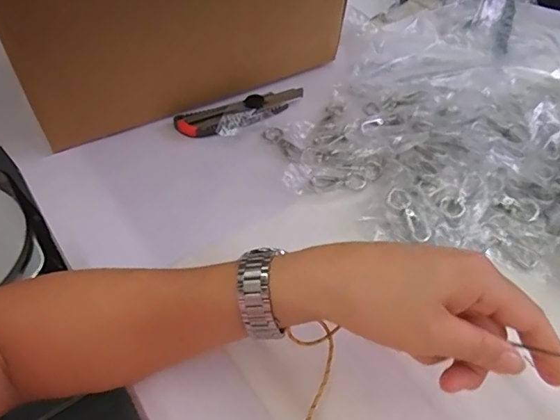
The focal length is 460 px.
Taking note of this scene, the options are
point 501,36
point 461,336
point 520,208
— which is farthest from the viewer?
point 501,36

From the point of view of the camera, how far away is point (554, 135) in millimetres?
469

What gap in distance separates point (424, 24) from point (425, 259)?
1.526 feet

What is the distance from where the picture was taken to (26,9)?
36.0cm

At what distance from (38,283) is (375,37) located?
473 millimetres

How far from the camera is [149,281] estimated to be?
1.014 ft

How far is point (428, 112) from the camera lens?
0.51 metres

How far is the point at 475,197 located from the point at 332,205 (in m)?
0.13

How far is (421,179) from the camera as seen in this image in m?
0.45

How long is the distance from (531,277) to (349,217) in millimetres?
166

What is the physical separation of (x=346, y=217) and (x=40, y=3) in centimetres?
31.9

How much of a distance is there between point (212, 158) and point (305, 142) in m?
0.10

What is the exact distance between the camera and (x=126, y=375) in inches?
12.99

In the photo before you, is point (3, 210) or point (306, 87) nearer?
point (306, 87)

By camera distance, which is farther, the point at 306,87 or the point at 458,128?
the point at 306,87

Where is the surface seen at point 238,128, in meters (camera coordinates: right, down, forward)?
(-0.046, -0.092, 0.518)

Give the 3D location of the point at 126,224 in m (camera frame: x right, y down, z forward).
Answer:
(-0.155, 0.014, 0.462)

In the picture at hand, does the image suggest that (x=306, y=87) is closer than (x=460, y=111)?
No

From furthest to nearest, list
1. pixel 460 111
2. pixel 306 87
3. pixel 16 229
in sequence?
pixel 16 229 → pixel 306 87 → pixel 460 111

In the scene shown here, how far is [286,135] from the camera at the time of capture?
1.687 feet

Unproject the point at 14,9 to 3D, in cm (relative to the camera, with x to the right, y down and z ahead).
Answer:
(-20.6, -15.6, 35.2)

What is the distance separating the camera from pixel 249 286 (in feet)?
0.94

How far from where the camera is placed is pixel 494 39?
24.47 inches
